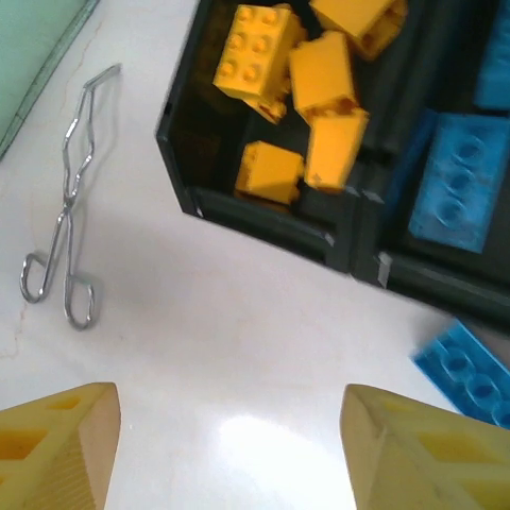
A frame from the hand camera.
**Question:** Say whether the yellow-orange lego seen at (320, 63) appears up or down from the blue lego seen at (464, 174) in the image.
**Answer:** up

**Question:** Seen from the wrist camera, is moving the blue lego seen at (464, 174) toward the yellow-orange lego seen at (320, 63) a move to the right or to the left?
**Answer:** left

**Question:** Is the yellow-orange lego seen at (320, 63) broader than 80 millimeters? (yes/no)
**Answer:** No

